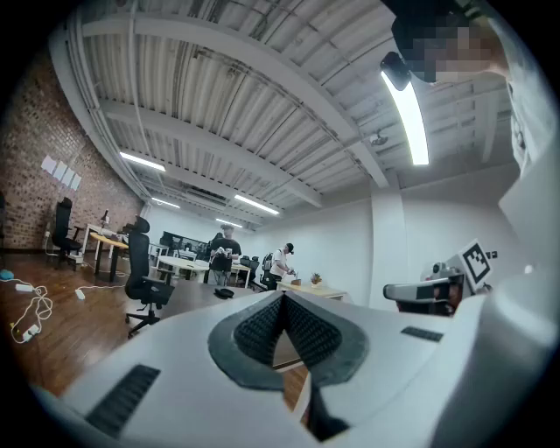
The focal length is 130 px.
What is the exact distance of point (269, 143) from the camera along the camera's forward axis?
2.105 metres

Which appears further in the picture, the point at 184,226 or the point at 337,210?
the point at 184,226

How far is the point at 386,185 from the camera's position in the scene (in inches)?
77.43

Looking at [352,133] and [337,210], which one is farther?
[337,210]

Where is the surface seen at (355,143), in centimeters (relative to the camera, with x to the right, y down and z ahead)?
(90.8, -101.5, 135.7)

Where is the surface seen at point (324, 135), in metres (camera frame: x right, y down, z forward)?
(0.650, -1.391, 1.763)

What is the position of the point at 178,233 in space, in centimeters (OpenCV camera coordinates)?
(-430.6, 34.0, 470.7)

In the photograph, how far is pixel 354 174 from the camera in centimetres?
243.6

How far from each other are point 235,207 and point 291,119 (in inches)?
166.01

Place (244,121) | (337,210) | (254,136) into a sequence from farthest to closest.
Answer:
(337,210) → (254,136) → (244,121)

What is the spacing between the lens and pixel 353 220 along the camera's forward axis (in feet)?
8.647

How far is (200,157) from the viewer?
8.372 feet

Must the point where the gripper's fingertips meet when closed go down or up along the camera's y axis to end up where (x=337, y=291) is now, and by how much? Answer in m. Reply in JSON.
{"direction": "down", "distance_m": 1.221}

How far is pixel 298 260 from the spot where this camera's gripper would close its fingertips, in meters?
3.646

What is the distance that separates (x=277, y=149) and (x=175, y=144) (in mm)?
2278

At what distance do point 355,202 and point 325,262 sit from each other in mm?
1505

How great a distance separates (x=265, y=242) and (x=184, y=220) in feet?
11.875

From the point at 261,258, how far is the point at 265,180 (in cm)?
319.5

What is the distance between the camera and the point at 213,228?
5.443m

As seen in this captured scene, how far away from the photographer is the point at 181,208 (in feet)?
15.360

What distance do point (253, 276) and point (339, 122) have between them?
4.830 metres

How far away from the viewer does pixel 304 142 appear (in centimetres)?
195.7

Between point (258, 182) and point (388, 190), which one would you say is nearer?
point (388, 190)

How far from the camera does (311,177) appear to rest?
2.793 metres

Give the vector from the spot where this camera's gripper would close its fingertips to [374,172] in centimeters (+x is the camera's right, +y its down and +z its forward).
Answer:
(144.8, -88.3, 166.0)

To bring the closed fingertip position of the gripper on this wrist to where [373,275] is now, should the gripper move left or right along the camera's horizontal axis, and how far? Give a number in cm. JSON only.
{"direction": "right", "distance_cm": 149.1}

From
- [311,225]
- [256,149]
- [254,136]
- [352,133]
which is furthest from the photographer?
[311,225]
